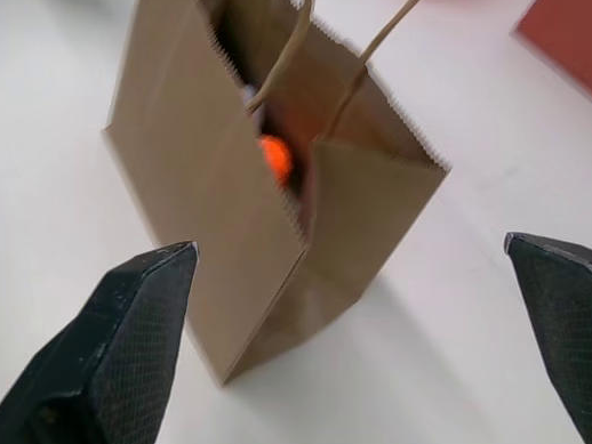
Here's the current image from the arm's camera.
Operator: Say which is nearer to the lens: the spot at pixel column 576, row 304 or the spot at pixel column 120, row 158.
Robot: The spot at pixel column 576, row 304
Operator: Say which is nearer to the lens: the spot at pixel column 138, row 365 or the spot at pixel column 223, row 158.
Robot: The spot at pixel column 138, row 365
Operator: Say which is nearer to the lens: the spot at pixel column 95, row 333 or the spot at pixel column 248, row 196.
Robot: The spot at pixel column 95, row 333
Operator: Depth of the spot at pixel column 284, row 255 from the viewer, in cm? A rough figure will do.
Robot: 17 cm
